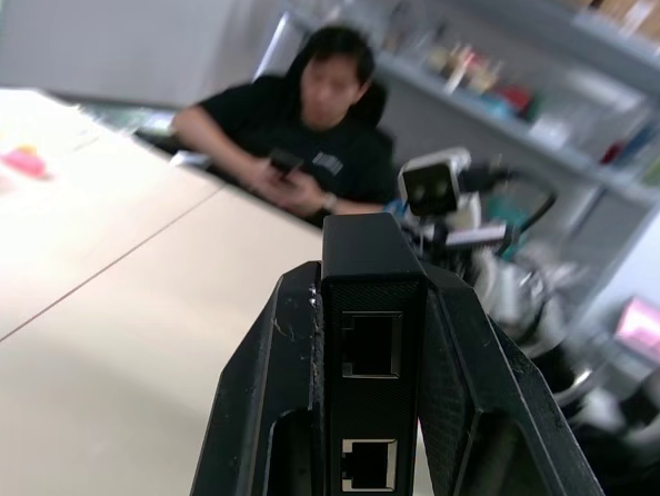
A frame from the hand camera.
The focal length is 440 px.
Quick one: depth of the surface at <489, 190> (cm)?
The surface at <489, 190> is at a depth of 27.5 cm.
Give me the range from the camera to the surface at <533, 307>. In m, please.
The estimated depth of the surface at <533, 307> from the camera is 0.331 m.
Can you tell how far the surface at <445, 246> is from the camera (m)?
Along the camera's viewing axis, the surface at <445, 246> is 0.284 m out.
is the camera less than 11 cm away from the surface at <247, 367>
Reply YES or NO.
YES.
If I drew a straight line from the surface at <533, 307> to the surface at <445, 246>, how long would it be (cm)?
A straight line from the surface at <533, 307> to the surface at <445, 246> would be 10.3 cm long.
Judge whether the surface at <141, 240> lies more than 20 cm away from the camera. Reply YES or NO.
YES.
